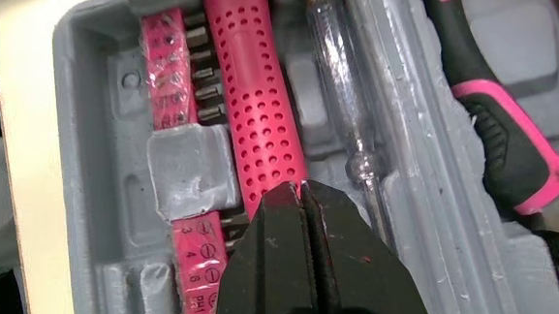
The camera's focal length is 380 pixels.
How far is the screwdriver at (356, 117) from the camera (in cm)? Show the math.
Actual size ≈ 1.2 cm
Edge pixels: (334, 123), (372, 113)
Size in the image = √((372 - 334)² + (123 - 113)²) = 39 px
Distance = focal length × actual size / size in the image = 380 × 1.2 / 39 = 11.7 cm
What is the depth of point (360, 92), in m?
0.126
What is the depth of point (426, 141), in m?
0.112
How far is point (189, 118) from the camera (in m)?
0.127
